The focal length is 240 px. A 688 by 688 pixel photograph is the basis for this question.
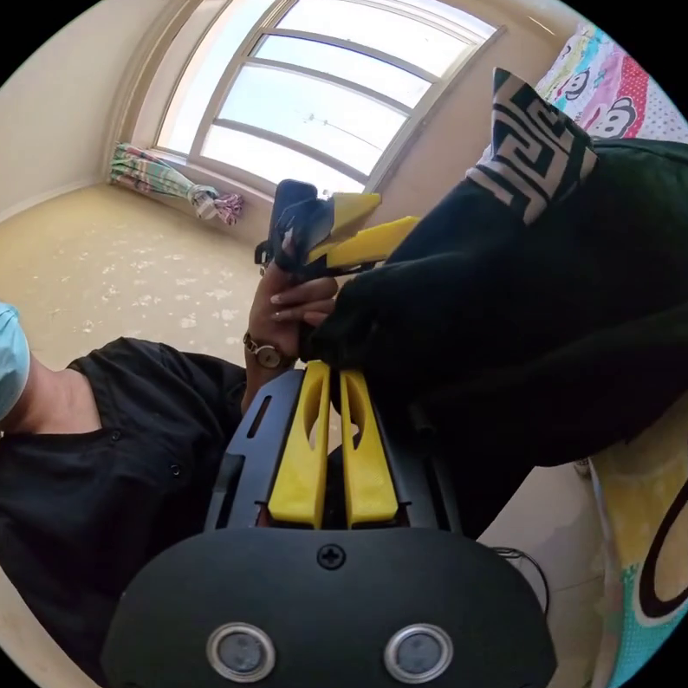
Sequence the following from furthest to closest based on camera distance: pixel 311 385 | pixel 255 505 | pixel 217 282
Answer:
1. pixel 217 282
2. pixel 311 385
3. pixel 255 505

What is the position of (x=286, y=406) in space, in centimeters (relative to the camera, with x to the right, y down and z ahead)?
(-2.1, 2.3, 8.7)

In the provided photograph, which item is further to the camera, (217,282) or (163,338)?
(217,282)

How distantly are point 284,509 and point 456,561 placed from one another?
0.148ft

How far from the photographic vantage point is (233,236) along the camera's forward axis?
4.561 ft

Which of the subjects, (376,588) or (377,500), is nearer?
(376,588)

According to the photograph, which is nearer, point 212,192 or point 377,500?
point 377,500

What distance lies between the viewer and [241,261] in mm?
1246

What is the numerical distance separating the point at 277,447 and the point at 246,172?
178.0 centimetres

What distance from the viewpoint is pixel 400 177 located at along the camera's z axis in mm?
1129

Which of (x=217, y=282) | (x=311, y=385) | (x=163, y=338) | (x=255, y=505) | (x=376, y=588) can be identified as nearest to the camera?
(x=376, y=588)

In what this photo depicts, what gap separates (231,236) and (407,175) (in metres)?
1.08

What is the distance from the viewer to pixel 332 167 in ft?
4.07

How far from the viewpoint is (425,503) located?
5.7 centimetres

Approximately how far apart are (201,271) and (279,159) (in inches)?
35.00

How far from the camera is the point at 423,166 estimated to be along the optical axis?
1.06 metres

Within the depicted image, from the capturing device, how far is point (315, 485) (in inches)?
2.42

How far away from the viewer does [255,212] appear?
1318 millimetres

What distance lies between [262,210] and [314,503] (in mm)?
1579

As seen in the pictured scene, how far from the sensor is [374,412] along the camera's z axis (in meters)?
0.09

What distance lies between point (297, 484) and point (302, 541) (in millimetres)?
20

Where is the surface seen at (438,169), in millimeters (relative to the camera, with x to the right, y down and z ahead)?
(482, -898, 1037)

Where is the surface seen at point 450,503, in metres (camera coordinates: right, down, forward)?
(0.031, 0.045, 0.057)
